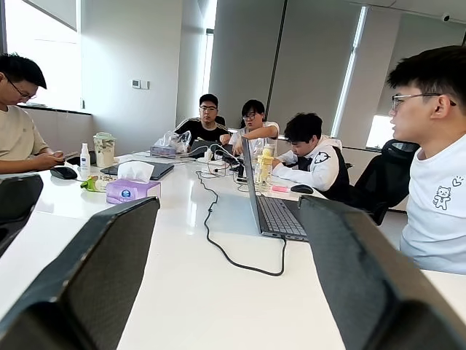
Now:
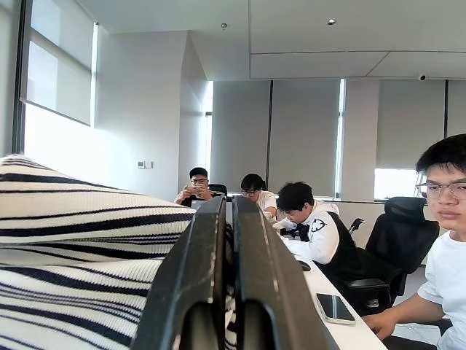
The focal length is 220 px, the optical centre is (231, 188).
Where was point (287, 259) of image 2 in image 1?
on the gripper
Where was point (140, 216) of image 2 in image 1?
moved
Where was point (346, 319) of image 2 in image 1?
hidden
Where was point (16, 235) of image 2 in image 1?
out of view
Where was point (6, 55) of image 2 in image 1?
out of view
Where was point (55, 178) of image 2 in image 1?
out of view
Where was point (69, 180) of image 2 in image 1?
moved
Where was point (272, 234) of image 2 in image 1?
on the gripper
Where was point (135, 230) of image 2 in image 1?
out of view
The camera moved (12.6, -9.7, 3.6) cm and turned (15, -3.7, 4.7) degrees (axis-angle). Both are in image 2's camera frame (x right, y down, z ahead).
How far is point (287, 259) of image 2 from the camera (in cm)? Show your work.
In image 1: it moves with the camera, so can't triangulate
Depth ≈ 6.6 cm
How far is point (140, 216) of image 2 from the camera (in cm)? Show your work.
In image 1: it moved, so can't triangulate
Depth ≈ 9.8 cm
